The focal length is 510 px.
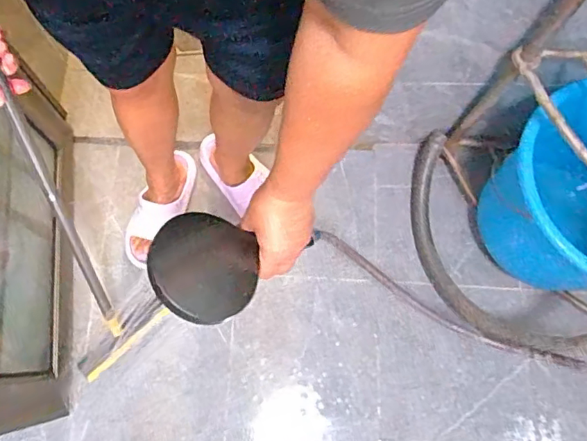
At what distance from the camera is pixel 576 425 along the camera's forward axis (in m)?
1.101

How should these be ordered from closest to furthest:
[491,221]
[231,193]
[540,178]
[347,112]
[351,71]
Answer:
[351,71] → [347,112] → [540,178] → [491,221] → [231,193]

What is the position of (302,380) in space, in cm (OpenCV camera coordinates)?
(1.3, 31.6, 108.4)

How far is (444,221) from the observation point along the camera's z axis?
1.159 m

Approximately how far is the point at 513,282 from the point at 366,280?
0.963 ft

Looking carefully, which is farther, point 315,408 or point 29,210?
point 315,408

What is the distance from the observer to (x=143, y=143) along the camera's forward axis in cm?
90.8

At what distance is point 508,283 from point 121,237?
32.16 inches

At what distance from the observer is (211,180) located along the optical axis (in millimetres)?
1166

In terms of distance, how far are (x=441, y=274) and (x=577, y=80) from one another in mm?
457

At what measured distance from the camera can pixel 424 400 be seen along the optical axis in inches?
43.26

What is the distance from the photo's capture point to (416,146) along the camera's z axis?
116.9cm

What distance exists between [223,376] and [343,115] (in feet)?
2.661

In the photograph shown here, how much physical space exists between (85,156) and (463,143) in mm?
857

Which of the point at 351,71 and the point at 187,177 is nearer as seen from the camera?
the point at 351,71

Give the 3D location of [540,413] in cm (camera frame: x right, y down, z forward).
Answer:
(47.8, 36.9, 110.2)

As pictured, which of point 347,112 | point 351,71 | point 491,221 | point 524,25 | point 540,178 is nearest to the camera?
point 351,71

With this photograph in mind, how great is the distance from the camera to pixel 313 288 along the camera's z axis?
1.129 metres

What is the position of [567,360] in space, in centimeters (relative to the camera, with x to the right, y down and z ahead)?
(41.7, 20.8, 86.1)

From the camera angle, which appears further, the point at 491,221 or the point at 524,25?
the point at 491,221

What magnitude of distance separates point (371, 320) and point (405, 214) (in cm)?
23.9

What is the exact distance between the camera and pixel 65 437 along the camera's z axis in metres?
1.029

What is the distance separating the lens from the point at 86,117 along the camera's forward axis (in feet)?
3.912
